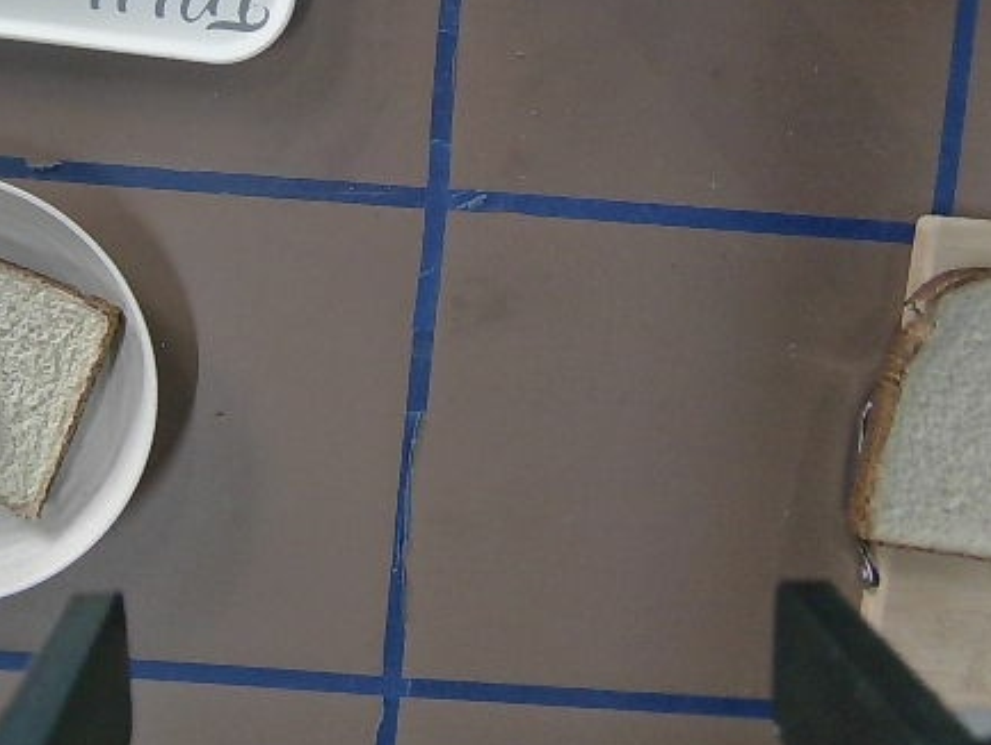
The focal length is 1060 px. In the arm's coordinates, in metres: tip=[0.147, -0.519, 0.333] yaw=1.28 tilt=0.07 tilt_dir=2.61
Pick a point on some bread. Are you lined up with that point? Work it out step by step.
Bread: pixel (978, 444)
Spot straight below the gripper: (381, 319)
Offset right in the picture ≈ 0.276 m
Offset up in the picture ≈ -0.064 m
Picture right, in the arm's axes = (cos(yaw), sin(yaw)) = (cos(1.28), sin(1.28)) = (0.287, 0.958)
Picture up, in the arm's axes = (-sin(yaw), cos(yaw)) = (-0.958, 0.287)
Move = offset right × picture right + offset up × picture up = 0.276 × (0.287, 0.958) + (-0.064) × (-0.958, 0.287) = (0.141, 0.246) m
New position = tip + move = (0.147, -0.519) + (0.141, 0.246) = (0.288, -0.273) m
Length of the move = √(0.141² + 0.246²) = 0.284 m
Lined up (within 0.02 m)? 0.284 ≥ 0.02, so no
